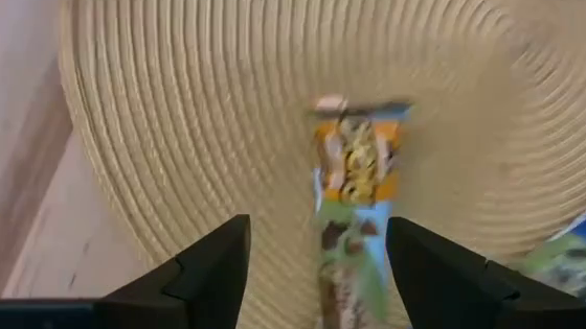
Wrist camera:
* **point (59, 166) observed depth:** 14.6 cm
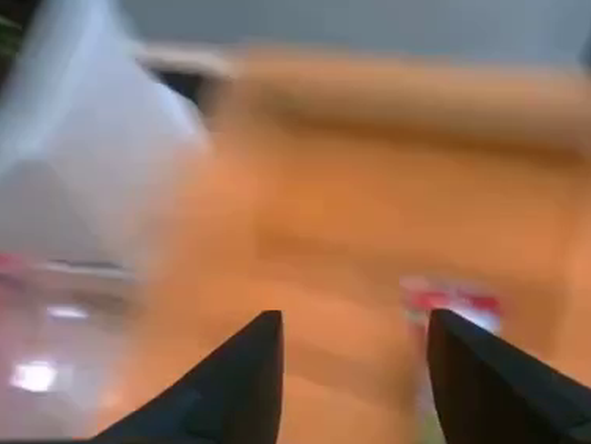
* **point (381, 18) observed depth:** 33.1 cm
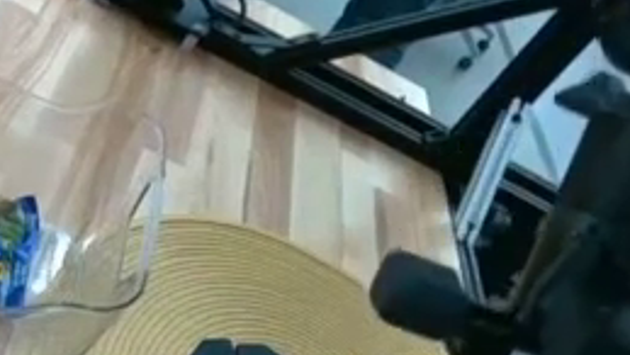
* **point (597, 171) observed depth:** 41.4 cm
